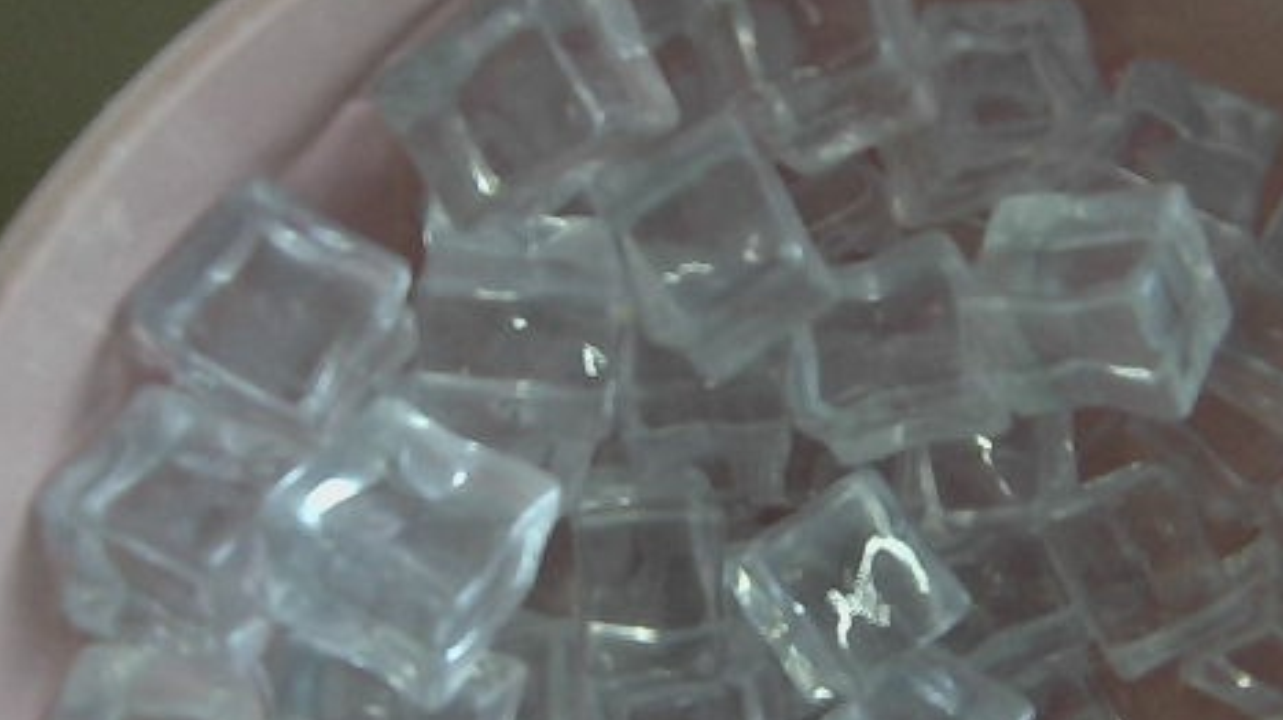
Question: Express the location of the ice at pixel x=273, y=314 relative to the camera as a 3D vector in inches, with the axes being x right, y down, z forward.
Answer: (-1.8, -0.1, 5.4)

